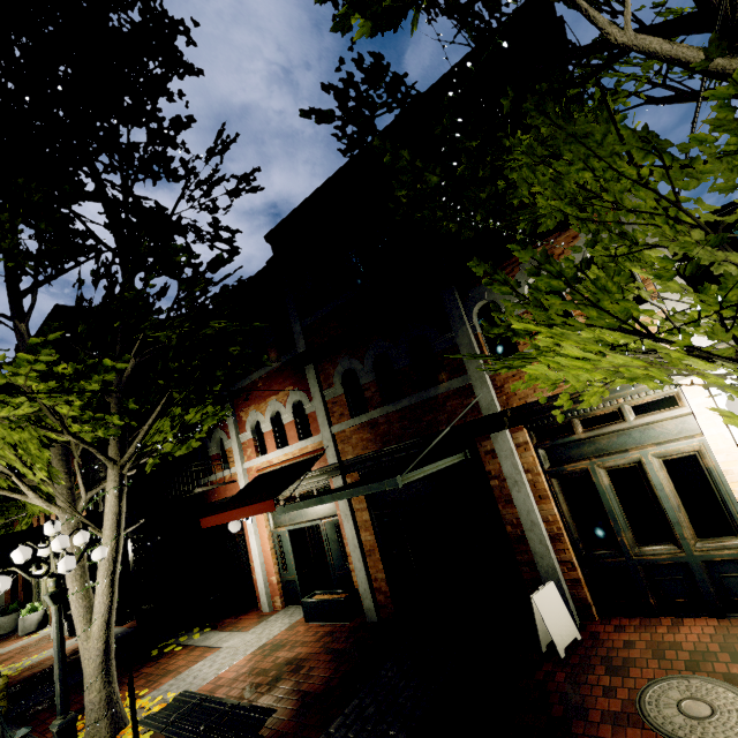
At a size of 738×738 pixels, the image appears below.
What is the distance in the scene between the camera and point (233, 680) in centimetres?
710

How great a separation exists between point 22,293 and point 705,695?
13208 millimetres

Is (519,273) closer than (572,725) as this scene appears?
No

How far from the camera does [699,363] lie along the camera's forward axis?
183 cm

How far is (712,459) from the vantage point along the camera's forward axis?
5.03 m

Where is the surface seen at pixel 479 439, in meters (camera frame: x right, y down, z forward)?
(2.05, 1.32, 6.88)

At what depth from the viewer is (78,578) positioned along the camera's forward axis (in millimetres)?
6918

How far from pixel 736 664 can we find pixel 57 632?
29.8 feet

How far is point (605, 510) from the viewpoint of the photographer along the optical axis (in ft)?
18.7

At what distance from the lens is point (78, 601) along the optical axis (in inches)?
266

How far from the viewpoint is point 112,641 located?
21.9 ft

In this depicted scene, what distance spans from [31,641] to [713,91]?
2488 cm

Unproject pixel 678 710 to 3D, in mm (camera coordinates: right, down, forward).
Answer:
(3087, 3409, 3680)

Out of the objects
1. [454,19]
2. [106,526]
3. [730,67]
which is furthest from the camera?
[106,526]

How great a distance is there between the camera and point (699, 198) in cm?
200

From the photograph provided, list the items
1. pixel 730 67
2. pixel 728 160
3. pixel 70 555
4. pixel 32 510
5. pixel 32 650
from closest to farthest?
1. pixel 728 160
2. pixel 730 67
3. pixel 70 555
4. pixel 32 510
5. pixel 32 650

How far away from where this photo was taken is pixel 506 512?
6.54 metres

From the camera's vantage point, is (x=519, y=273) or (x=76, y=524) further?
(x=76, y=524)

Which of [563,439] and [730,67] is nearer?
[730,67]

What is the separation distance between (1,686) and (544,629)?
11.4 metres

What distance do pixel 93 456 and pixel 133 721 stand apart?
53.5 feet

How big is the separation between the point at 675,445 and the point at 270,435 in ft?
30.6

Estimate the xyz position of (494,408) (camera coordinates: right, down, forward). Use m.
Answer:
(2.20, 0.70, 6.49)
